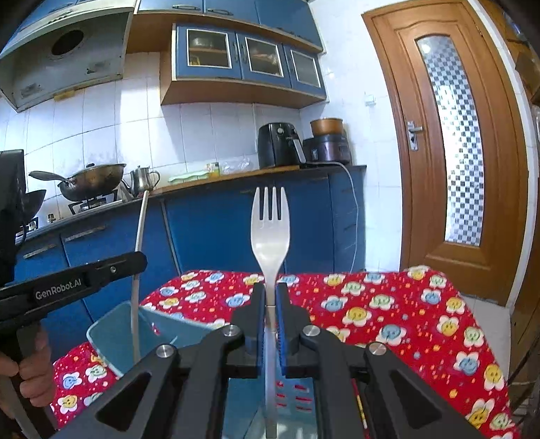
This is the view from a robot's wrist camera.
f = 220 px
Seen from the camera, point (387, 320) lies at a depth of 0.23 m.
The camera is separated from point (340, 268) by 1.30 m.
Ranking point (371, 227) and point (447, 269) by depth, the farther comes out as point (371, 227).
The picture puts point (368, 216) at a depth of 1.41 m.
Given point (253, 312) and point (349, 165), the farther one from the lens is point (349, 165).
